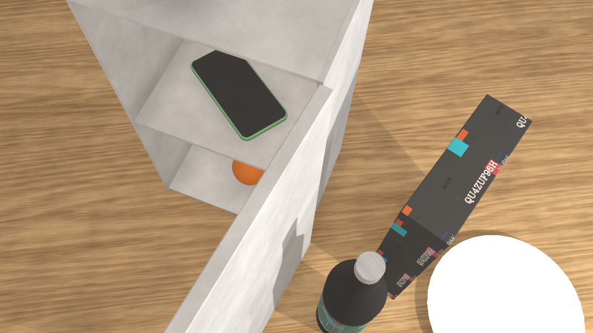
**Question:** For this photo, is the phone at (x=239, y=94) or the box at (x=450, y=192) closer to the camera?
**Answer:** the box

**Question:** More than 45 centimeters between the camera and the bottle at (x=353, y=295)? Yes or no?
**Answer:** yes

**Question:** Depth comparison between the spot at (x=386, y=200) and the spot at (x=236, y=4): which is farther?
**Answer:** the spot at (x=386, y=200)

